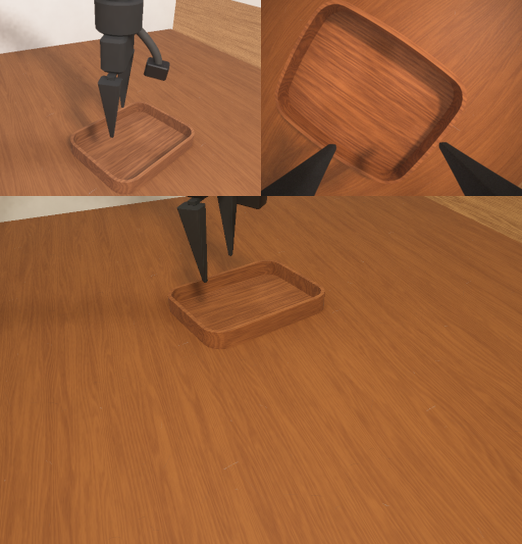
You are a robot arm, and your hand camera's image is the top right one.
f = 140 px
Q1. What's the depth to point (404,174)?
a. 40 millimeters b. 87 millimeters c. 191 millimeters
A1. c.

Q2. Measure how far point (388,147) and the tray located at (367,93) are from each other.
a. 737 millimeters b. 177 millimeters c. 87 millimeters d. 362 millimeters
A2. c.

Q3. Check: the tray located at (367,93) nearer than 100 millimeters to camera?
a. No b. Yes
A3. a.

